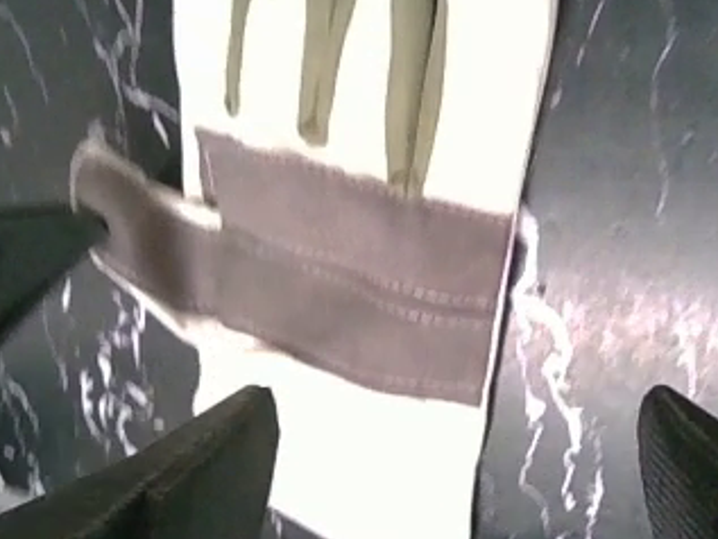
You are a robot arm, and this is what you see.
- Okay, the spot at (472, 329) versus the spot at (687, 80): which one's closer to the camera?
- The spot at (687, 80)
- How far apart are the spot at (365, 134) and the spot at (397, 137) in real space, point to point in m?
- About 0.012 m
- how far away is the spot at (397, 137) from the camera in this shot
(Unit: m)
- About 0.296 m
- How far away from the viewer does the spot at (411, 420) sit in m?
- About 0.337 m
